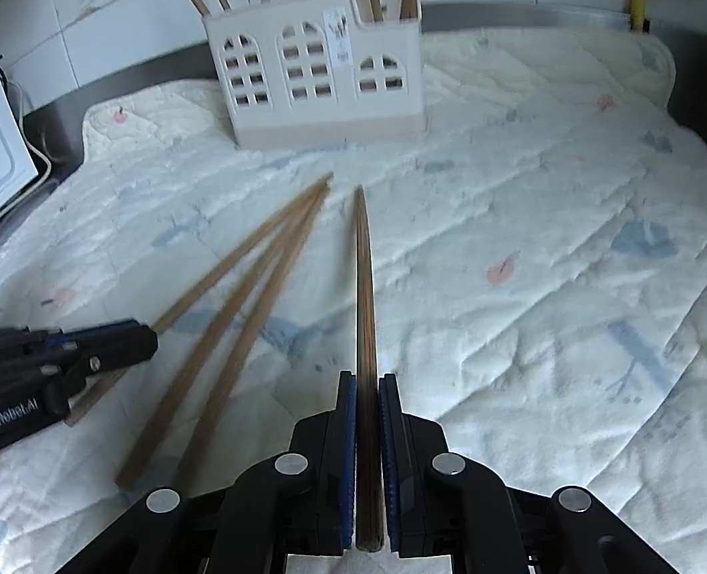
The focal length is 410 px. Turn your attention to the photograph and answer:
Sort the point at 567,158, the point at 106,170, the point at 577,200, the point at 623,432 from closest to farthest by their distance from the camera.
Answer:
the point at 623,432, the point at 577,200, the point at 567,158, the point at 106,170

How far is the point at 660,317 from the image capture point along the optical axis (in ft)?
0.508

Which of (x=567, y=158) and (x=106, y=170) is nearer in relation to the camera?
(x=567, y=158)

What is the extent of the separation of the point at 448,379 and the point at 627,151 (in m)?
0.279

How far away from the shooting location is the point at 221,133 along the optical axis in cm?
44.5

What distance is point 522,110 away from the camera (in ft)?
1.204

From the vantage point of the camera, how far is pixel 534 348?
6.30 inches

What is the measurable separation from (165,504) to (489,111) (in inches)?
16.41

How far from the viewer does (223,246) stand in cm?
25.6

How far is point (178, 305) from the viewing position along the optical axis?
218 mm

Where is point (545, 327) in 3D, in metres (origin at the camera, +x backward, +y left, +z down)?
(-0.167, -0.084, 0.018)

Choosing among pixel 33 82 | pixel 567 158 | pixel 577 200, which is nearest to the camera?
pixel 577 200

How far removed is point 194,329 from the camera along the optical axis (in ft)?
0.663

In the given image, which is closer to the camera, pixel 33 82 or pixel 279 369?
pixel 279 369

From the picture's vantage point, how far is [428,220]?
0.797 ft

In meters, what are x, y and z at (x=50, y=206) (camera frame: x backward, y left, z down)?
(-0.400, 0.375, -0.098)

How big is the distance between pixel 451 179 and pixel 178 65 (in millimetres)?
394

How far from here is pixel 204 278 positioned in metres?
0.234

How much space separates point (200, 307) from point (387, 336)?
0.345ft

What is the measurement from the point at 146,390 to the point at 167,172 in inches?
10.96

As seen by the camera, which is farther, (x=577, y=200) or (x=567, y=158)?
(x=567, y=158)

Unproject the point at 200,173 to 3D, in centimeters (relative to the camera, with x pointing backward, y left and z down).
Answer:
(-36.0, 14.5, -10.7)

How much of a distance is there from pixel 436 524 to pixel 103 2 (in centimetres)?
66.2
